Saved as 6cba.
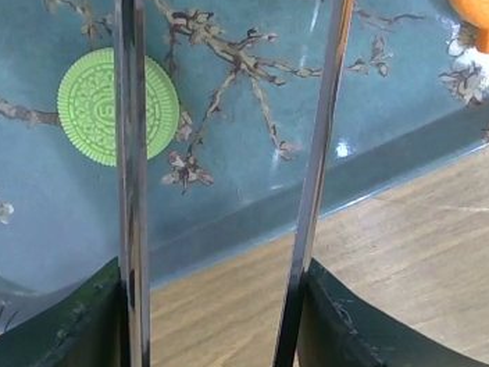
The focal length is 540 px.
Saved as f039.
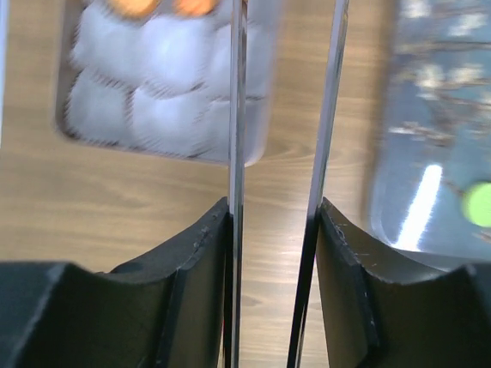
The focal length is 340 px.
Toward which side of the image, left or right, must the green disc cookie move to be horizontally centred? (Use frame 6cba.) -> Right
